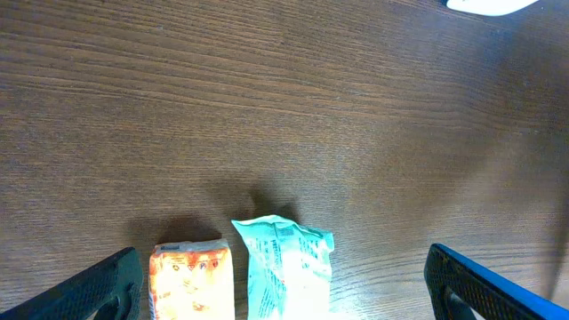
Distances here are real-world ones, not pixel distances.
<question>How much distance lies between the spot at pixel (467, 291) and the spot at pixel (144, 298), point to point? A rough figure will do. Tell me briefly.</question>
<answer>8 inches</answer>
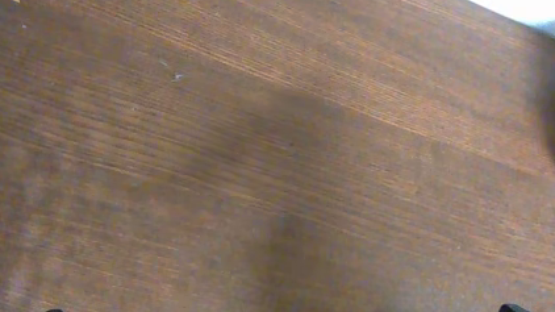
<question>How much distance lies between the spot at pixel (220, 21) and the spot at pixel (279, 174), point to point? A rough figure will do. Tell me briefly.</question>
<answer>5 inches</answer>
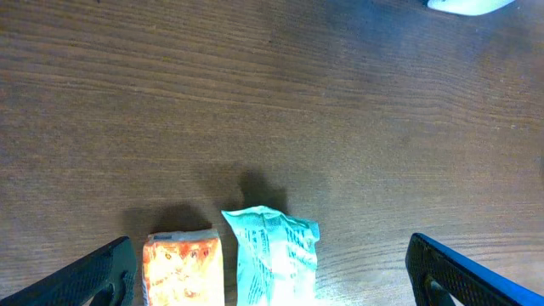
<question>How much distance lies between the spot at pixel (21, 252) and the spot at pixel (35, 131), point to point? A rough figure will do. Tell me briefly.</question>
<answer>3 inches</answer>
